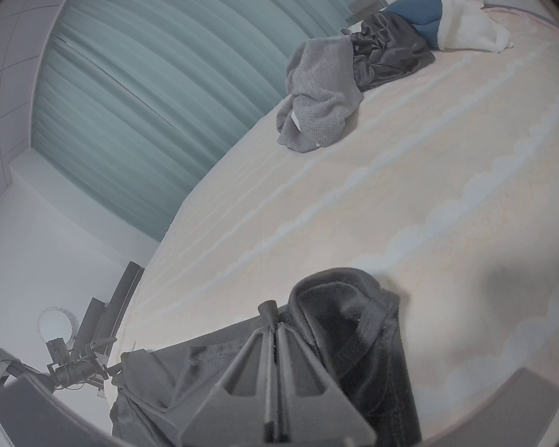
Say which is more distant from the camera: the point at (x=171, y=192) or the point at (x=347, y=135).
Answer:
It's the point at (x=171, y=192).
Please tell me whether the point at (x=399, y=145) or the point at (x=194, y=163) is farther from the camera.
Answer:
The point at (x=194, y=163) is the farther one.
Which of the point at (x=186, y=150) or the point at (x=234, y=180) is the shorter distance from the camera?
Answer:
Closer: the point at (x=234, y=180)
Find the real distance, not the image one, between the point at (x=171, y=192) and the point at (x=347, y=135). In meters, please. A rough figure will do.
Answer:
About 1.93 m.
